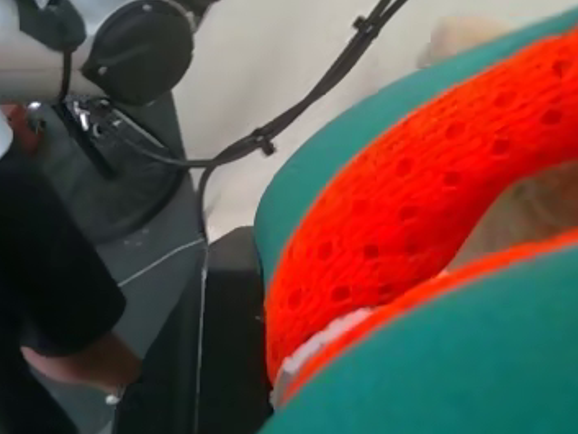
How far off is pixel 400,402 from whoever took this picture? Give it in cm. Approximately 5.2 cm.
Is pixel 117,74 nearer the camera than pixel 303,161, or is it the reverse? Pixel 303,161.
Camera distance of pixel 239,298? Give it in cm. Approximately 7.0 cm.
